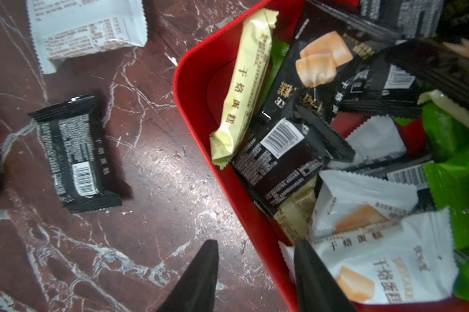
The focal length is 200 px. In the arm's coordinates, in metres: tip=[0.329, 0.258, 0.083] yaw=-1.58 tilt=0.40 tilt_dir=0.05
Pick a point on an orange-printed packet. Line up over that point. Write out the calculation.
Orange-printed packet: pixel (384, 268)
Spot straight below the gripper: (257, 229)
Error right in the image ≈ 0.068 m
Error up in the image ≈ -0.014 m
Image right, in the arm's axes = (cos(yaw), sin(yaw)) = (cos(-1.58), sin(-1.58)) = (-0.009, -1.000)
Image up, in the arm's axes = (-sin(yaw), cos(yaw)) = (1.000, -0.009)
Move = error right × image right + error up × image up = 0.068 × (-0.009, -1.000) + (-0.014) × (1.000, -0.009) = (-0.015, -0.068) m
Target = tip + move = (0.329, 0.258) + (-0.015, -0.068) = (0.314, 0.190) m
Length of the move = √((-0.015)² + (-0.068)²) = 0.070 m
Lined up to begin with (within 0.02 m)? 0.070 ≥ 0.02, so no
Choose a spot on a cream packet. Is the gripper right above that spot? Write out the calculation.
Cream packet: pixel (243, 85)
Spot straight below the gripper: (257, 229)
Error right in the image ≈ -0.007 m
Error up in the image ≈ 0.075 m
Image right, in the arm's axes = (cos(yaw), sin(yaw)) = (cos(-1.58), sin(-1.58)) = (-0.009, -1.000)
Image up, in the arm's axes = (-sin(yaw), cos(yaw)) = (1.000, -0.009)
Move = error right × image right + error up × image up = -0.007 × (-0.009, -1.000) + 0.075 × (1.000, -0.009) = (0.075, 0.006) m
Target = tip + move = (0.329, 0.258) + (0.075, 0.006) = (0.404, 0.264) m
Length of the move = √(0.075² + 0.006²) = 0.075 m
Lined up (within 0.02 m)? 0.075 ≥ 0.02, so no
